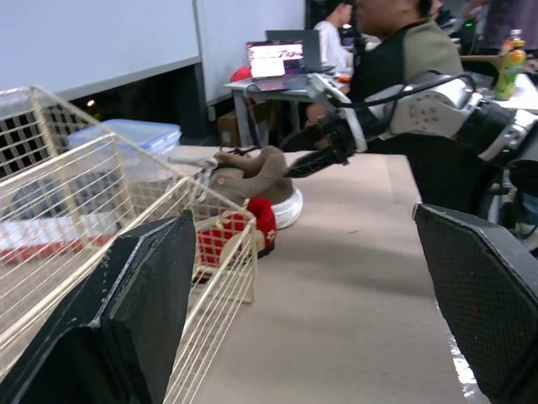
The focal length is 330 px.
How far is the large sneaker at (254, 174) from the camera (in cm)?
49.3
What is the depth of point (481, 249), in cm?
7.0
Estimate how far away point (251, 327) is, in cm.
32.9
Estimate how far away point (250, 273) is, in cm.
36.3
